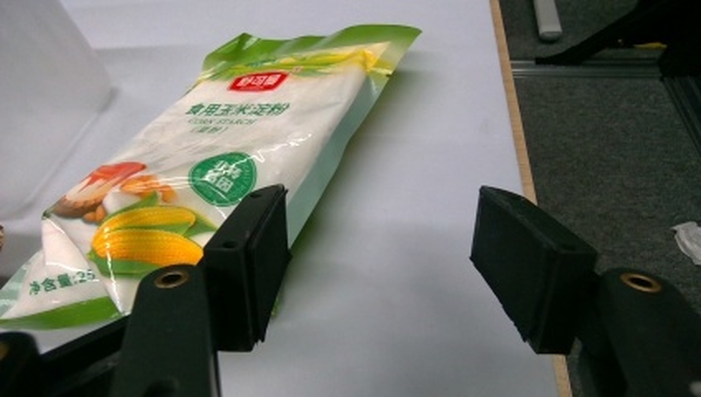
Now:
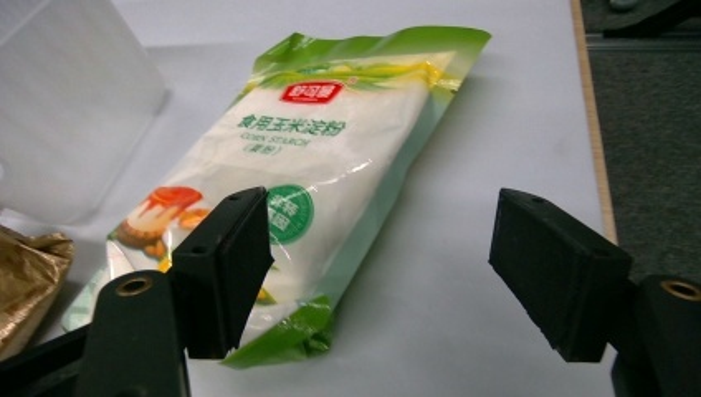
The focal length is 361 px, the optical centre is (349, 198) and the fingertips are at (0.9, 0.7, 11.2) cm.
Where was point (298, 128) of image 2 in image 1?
[245, 111]
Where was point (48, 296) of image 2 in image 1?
out of view
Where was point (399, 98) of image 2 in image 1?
[339, 80]
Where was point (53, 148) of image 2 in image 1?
out of view
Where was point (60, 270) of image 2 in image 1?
out of view
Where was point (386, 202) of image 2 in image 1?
[326, 171]
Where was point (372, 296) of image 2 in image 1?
[318, 261]
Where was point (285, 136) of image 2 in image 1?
[232, 118]
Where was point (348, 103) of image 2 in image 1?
[292, 88]
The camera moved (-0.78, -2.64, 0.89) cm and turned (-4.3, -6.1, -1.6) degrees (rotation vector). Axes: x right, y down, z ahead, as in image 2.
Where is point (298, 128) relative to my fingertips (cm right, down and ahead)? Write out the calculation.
Match in image 1: (245, 111)
Lens distortion: small
With the camera's turn undone = (245, 111) rotated by (4.3, 6.1, 1.6) degrees = (287, 82)
Disparity in y = 82 - 128 = -46 px
Pixels from centre = 82 - 198 = -116 px
Depth = (focal length * move down - pixels from centre * move ahead) / disparity = (361 * (-2.64) - (-116) * 0.89) / (-46) = (-953.04 - (-103.24)) / (-46) = -849.8 / (-46) = 18.5 cm
Right of the camera = (x - centre x) * depth / focal length = (298 - 349) * 18.5 / 361 = -2.6 cm
Down from the camera = (y - centre y) * depth / focal length = (128 - 198) * 18.5 / 361 = -3.6 cm
Offset = (right, down, depth) - fingertips = (-2.6, -3.6, 18.5) - (0.9, 0.7, 11.2) = (-3.5, -4.3, 7.3) cm
Would closing now pinch that exact spot? no
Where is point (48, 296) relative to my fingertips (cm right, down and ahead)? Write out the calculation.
Match in image 1: out of view, so can't triangulate
Depth: about 17.9 cm
Right of the camera: about -15.1 cm
Down from the camera: about 5.0 cm
Offset = (right, down, depth) - fingertips = (-15.1, 5.0, 17.9) - (0.9, 0.7, 11.2) = (-16.0, 4.3, 6.7) cm
Would closing now pinch that exact spot? no
